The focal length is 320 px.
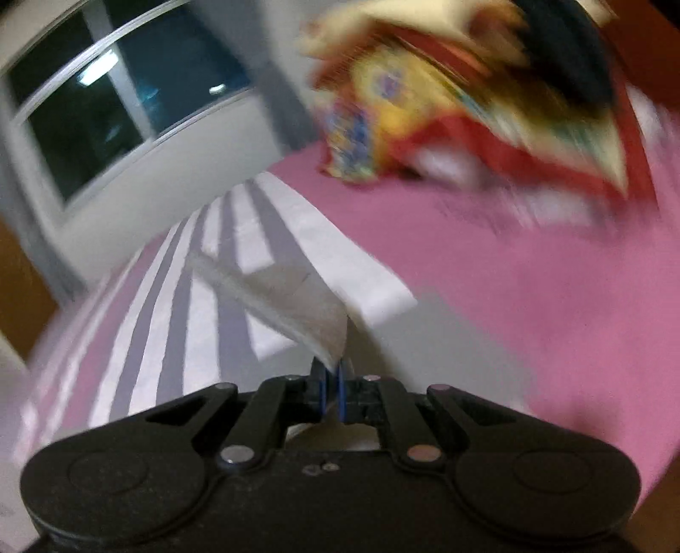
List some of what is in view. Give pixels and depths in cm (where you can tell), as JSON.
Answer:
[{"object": "window", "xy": [106, 98]}, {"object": "grey pants", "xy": [293, 302]}, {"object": "cloth", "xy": [425, 353], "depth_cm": 24.9}]

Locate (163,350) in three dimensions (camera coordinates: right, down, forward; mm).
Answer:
(-266, 97, 426)

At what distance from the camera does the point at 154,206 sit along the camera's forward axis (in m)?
1.58

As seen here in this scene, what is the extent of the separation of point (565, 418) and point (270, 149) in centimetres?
190.8

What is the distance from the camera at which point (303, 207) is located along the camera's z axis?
626 mm

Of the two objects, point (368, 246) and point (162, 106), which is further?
point (162, 106)

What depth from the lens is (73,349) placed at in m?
0.65

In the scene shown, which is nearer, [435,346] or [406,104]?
[435,346]

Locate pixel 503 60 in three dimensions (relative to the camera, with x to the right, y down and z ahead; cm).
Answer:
(19.9, -26.8, 25.2)

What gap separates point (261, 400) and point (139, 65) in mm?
2130

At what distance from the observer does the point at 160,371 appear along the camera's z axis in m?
0.39

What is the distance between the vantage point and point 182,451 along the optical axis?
53mm

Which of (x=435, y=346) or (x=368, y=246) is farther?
(x=368, y=246)

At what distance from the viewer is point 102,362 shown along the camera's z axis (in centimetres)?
49.5

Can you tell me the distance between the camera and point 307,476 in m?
0.05

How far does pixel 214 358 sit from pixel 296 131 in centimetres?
165.4

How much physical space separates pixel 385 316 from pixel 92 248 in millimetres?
1949

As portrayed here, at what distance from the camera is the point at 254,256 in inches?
21.10
